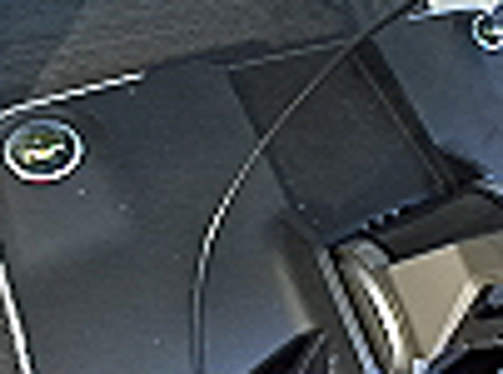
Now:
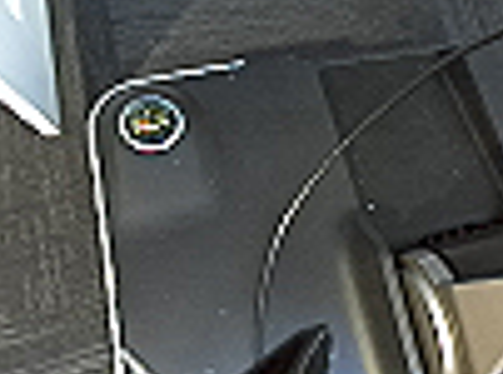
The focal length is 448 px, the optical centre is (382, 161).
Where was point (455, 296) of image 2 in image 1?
[392, 277]
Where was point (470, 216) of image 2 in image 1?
[403, 200]
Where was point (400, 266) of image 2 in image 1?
[336, 259]
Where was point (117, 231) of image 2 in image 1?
[17, 277]
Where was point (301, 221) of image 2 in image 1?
[228, 231]
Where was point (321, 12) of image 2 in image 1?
[226, 16]
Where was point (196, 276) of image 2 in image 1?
[119, 307]
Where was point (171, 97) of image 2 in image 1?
[63, 119]
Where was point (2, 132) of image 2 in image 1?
out of view
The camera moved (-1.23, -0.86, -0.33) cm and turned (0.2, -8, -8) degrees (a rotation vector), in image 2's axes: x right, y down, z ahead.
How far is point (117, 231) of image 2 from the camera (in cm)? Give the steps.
In image 1: (17, 277)
Lens distortion: small
With the camera's turn undone = (17, 277) rotated by (-0.2, 8, 8) degrees = (100, 225)
Disparity in x = 100 - 117 = -17 px
Pixels from centre = 100 - 382 = -282 px
Depth = (focal length × move right - pixels from centre × move ahead) / disparity = (448 × (-1.23) - (-282) × (-0.33)) / (-17) = (-551.04 - 93.06) / (-17) = -644.1 / (-17) = 37.9 cm
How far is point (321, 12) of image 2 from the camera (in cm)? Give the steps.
In image 1: (226, 16)
Lens distortion: small
With the camera's turn undone = (226, 16) rotated by (-0.2, 8, 8) degrees = (314, 7)
Disparity in x = 314 - 321 = -7 px, too small to triangulate
Depth ≈ 82.0 cm
